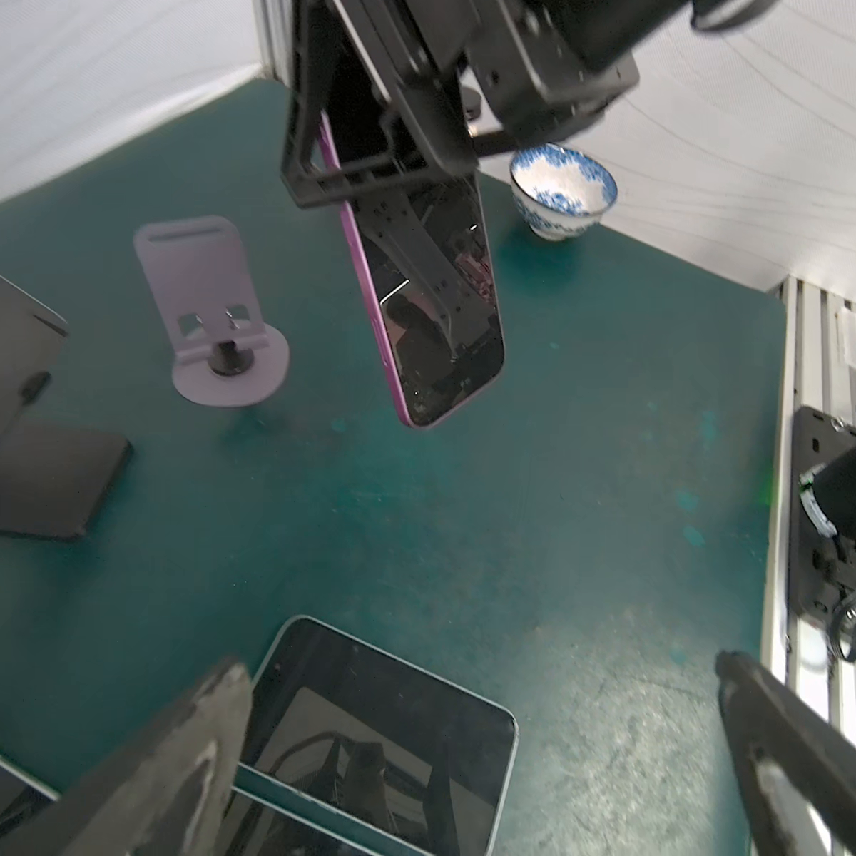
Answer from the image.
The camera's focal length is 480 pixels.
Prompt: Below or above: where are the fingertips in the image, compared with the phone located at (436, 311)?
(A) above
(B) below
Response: (B)

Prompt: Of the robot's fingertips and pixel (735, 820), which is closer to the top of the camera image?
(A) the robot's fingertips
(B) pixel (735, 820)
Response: (A)

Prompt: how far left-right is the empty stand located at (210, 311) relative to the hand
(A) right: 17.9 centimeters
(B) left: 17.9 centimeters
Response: (B)

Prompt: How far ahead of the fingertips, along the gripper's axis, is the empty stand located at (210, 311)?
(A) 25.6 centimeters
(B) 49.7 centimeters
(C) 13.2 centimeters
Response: (A)

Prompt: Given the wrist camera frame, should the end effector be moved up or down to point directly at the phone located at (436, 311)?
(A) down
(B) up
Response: (B)

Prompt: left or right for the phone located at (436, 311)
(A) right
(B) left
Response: (B)

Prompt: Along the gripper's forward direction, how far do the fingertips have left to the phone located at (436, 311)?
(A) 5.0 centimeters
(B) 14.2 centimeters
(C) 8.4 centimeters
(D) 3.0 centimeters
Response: (B)

